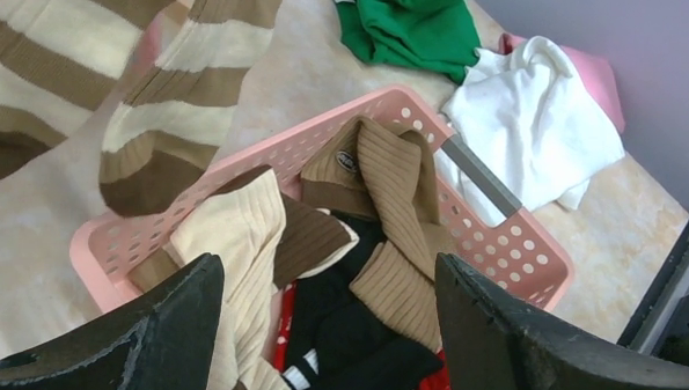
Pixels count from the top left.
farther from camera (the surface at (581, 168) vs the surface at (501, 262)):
The surface at (581, 168).
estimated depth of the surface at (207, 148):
23 cm.
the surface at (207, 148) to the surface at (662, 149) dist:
72 cm.
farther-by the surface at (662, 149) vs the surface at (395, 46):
18 cm.
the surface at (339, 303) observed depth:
36 cm.
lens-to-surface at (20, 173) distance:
33 cm.
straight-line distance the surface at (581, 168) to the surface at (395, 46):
24 cm.
